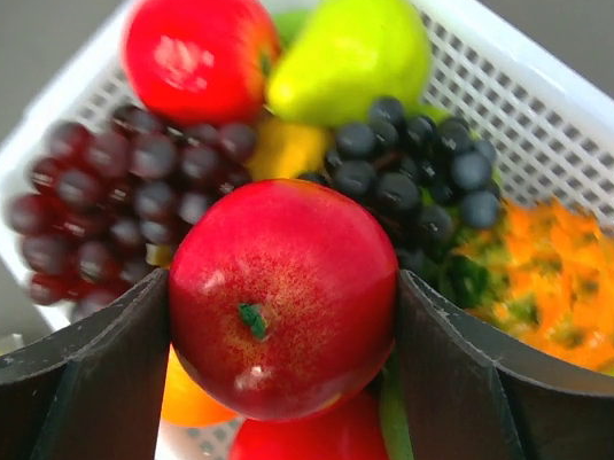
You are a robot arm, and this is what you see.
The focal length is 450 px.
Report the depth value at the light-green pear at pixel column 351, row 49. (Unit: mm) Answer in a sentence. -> I'd say 212mm.
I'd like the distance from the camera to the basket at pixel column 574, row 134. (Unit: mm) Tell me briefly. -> 220mm, roughly.
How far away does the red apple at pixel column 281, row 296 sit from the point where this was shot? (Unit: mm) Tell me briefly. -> Maybe 113mm.
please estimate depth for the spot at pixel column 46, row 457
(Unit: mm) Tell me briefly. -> About 65mm.
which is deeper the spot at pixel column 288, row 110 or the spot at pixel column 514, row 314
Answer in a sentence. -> That's the spot at pixel column 288, row 110.
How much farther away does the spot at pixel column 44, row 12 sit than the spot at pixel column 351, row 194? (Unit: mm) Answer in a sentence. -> It's 195mm deeper.
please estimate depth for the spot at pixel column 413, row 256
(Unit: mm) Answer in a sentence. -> It's about 190mm away.
